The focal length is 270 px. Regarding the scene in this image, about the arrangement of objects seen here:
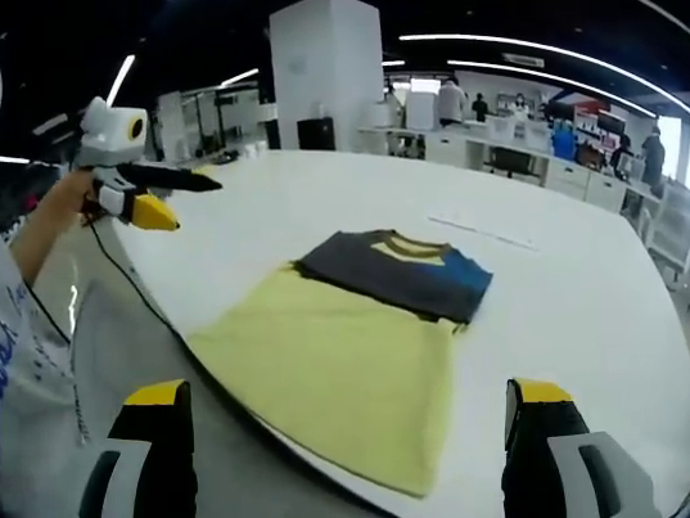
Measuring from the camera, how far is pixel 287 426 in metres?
0.246

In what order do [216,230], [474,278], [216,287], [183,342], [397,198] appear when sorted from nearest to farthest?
[183,342] < [474,278] < [216,287] < [216,230] < [397,198]

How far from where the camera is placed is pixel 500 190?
2.712 feet

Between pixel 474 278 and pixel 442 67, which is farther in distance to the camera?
pixel 442 67

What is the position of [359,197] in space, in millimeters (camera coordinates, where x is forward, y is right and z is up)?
(800, 42, 185)

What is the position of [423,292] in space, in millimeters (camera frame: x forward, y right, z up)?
(409, 122, -52)

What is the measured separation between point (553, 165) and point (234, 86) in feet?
20.823

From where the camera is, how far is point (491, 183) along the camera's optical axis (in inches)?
35.33

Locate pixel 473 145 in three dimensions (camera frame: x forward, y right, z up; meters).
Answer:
(2.274, 1.241, 1.107)

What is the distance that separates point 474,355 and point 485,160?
3.029m

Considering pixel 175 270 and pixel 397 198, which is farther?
pixel 397 198

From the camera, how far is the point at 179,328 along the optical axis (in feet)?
1.230

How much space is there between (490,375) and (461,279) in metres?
0.187

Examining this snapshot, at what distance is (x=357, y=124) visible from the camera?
2.925 m

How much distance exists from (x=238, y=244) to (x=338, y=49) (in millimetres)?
2870

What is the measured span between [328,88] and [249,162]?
179.3 centimetres

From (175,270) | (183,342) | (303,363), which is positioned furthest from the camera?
(175,270)

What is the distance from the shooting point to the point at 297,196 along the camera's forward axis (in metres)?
0.843

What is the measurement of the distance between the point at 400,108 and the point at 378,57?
110.7cm

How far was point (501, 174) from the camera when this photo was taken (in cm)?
285.6

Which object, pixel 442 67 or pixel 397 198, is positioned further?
pixel 442 67

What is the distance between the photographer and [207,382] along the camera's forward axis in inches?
11.82

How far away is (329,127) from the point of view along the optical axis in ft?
8.997
